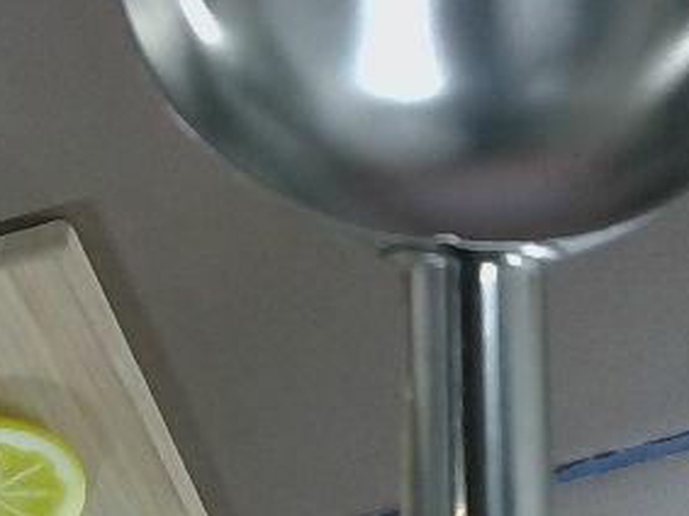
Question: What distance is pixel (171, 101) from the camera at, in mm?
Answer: Around 118 millimeters

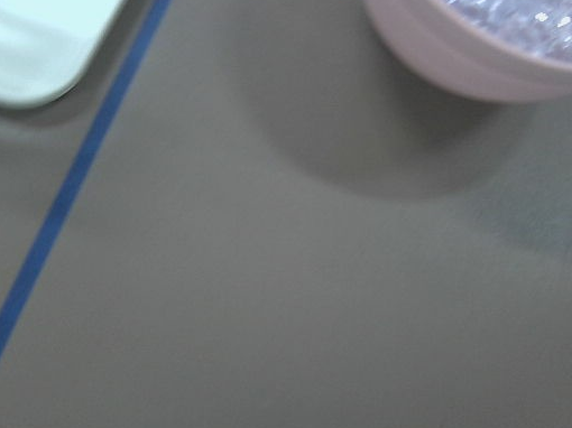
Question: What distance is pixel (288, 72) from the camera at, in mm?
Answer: Around 318 millimeters

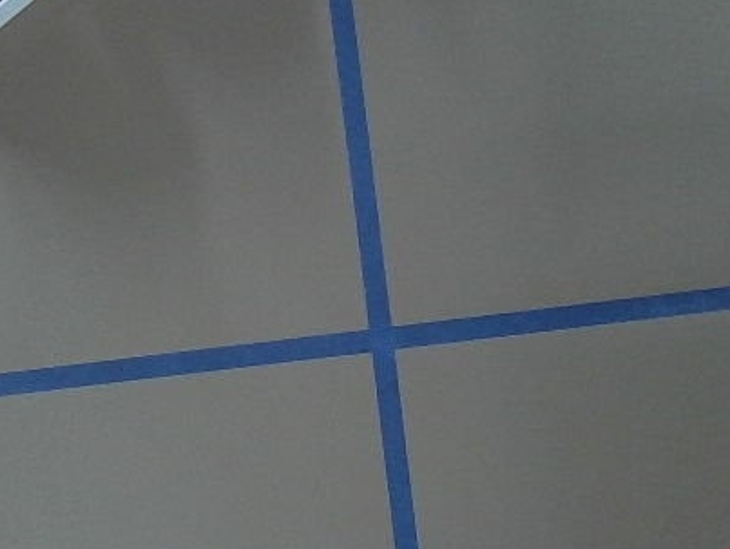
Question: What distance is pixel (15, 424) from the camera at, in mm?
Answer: Around 353 millimeters

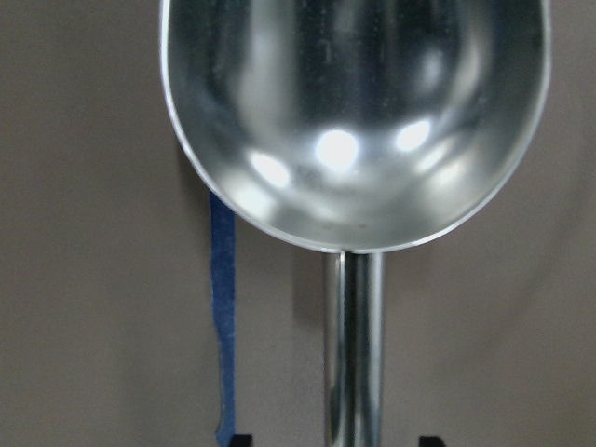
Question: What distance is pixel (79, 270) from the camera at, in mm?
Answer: Around 170 millimeters

